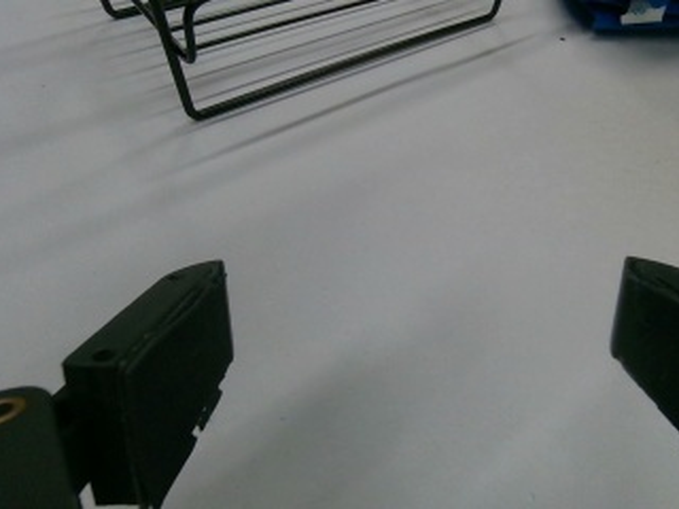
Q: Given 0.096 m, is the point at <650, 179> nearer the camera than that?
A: nope
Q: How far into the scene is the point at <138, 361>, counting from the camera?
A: 63 mm
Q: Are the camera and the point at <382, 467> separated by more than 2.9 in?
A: yep
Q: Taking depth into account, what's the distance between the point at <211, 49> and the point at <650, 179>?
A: 225 mm
